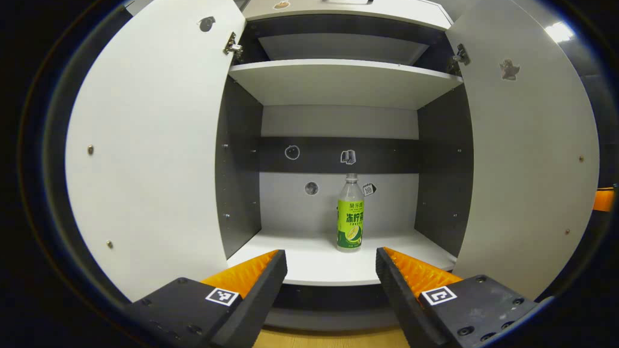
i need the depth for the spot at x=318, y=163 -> 567 mm
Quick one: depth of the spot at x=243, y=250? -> 424 mm
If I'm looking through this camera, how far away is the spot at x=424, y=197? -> 487 mm
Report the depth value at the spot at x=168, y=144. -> 191 mm
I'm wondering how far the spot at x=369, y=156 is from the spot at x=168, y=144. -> 506 mm
